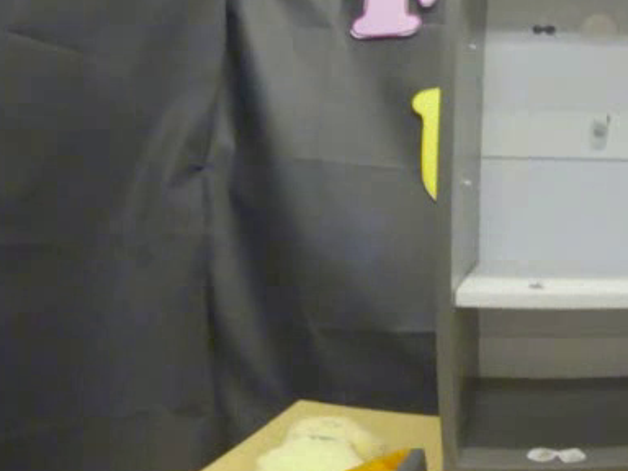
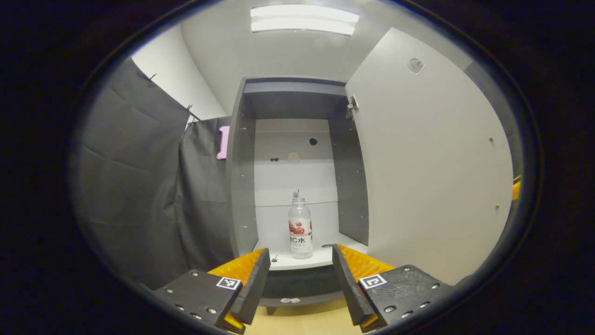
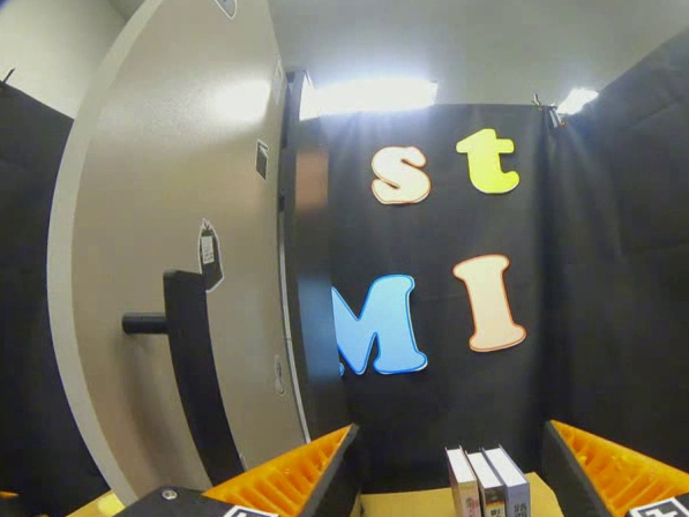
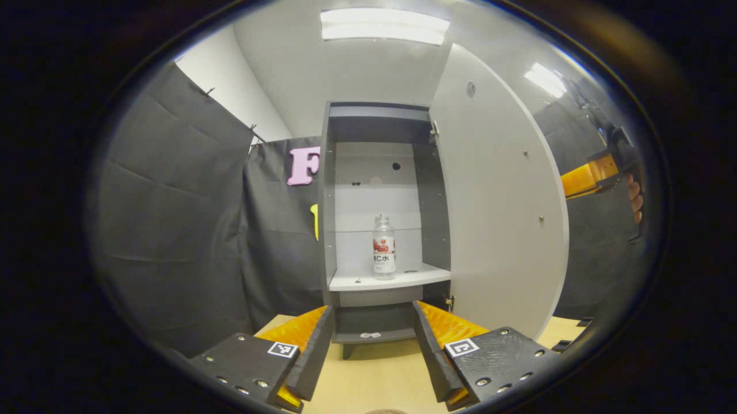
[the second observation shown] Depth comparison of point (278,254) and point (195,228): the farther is point (195,228).
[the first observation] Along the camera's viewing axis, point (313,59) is 48 inches out.
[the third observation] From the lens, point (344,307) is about 40 inches away.
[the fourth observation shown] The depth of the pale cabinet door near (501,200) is 12 inches.
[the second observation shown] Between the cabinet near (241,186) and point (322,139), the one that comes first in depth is the cabinet near (241,186).
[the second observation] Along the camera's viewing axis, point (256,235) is 21 inches out.
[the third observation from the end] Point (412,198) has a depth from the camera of 9 inches.
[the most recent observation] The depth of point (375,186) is 31 inches.
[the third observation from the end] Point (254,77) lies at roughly 16 inches from the camera.
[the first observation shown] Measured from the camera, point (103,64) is 39 inches away.
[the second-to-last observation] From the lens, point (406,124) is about 47 inches away.
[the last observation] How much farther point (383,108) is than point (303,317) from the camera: 18 inches.
